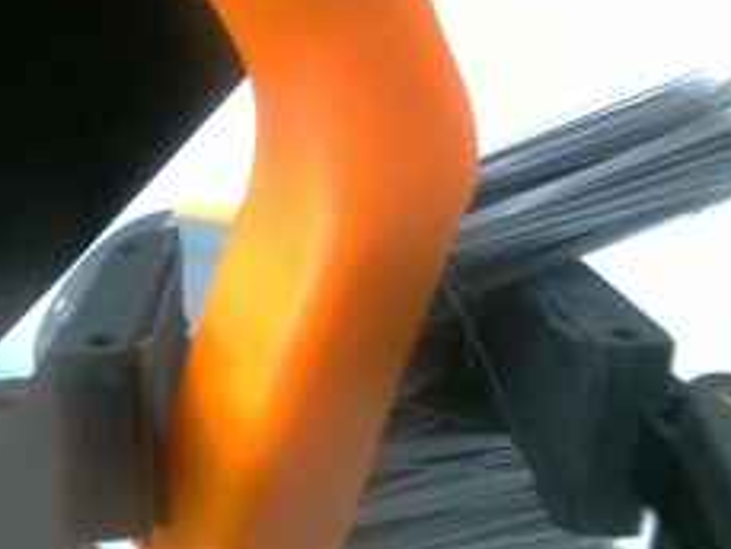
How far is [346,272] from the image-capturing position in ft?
0.243

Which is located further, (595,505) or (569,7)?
(569,7)

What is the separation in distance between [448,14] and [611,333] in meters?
0.428

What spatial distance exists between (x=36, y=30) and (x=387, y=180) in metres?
1.096

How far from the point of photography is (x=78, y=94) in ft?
3.413

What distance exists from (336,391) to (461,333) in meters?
0.024

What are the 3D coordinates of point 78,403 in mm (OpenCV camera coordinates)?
(-29, 13, 68)

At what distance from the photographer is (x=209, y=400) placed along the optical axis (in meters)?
0.077

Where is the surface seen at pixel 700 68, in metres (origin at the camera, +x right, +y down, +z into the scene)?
(0.145, -0.091, 0.323)

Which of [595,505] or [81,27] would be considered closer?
[595,505]

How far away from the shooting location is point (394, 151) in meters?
0.074

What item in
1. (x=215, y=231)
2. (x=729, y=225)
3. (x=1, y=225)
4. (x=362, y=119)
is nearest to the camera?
(x=362, y=119)

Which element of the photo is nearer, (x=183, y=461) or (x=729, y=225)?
(x=183, y=461)

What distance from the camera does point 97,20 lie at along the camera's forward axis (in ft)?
3.401

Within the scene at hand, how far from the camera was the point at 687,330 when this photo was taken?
9.40 inches

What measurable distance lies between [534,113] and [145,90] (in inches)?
35.99

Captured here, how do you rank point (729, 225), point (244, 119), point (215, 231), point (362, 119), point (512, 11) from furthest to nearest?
point (244, 119)
point (512, 11)
point (215, 231)
point (729, 225)
point (362, 119)

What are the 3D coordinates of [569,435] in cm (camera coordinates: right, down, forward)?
(2.2, 1.7, 8.0)

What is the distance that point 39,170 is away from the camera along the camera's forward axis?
3.368 ft

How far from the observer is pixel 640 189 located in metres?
0.091

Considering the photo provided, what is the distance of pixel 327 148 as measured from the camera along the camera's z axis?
2.88 inches

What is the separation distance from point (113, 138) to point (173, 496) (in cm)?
111.9
